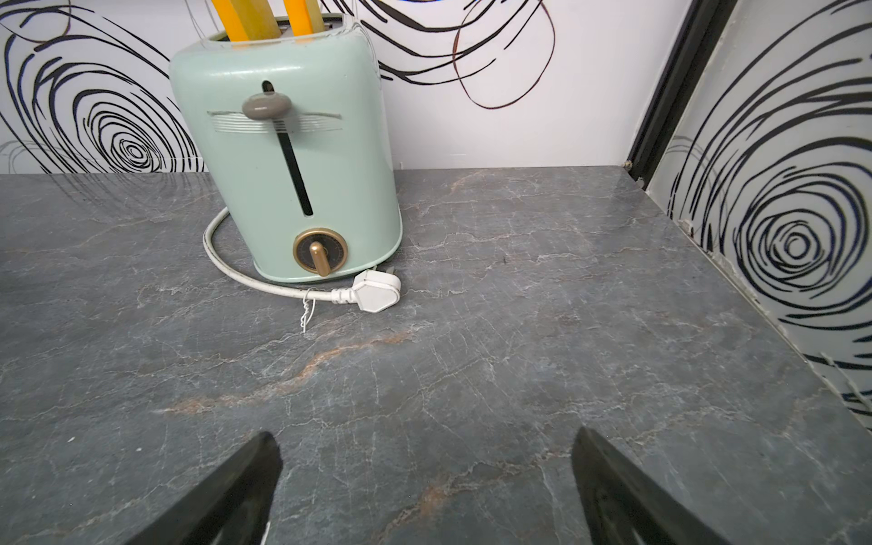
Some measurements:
How far must I translate sideways so my jaws align with the plug, in inches?
1.6 inches to the left
Give the sideways, vertical and forward/back distances from the fingertips to the mint-green toaster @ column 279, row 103. Measure in inches.
3.0 inches to the left / 3.5 inches up / 4.4 inches forward
Going 2.6 inches along the direction the fingers point: short of the plug still?
yes
